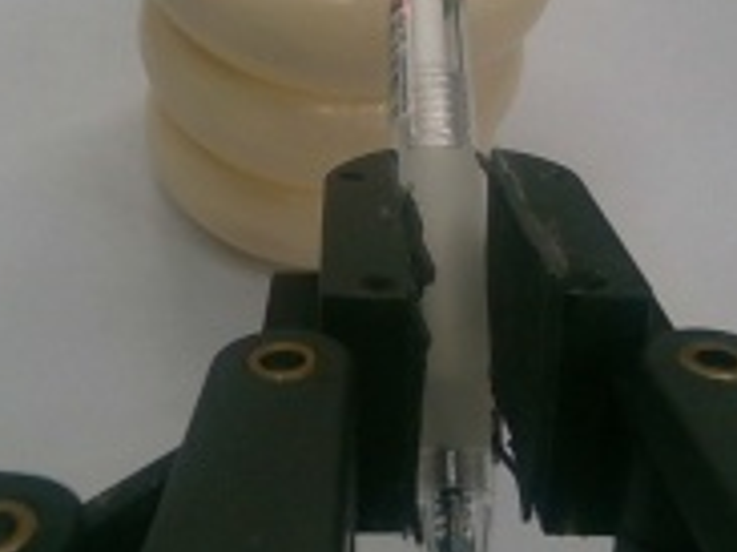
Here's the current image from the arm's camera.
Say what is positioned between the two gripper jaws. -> A clear pen with a frosted grip
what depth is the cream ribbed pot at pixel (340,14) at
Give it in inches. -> 7.0in.
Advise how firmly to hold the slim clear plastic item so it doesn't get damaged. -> Firmly but without crushing it
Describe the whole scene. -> A black robotic gripper with brass-coloured rings at its joints has a clear pen with a frosted grip section between its jaws. Behind the pen is a rounded, cream-coloured object with ridged sides. The background is a plain, pale grey surface.
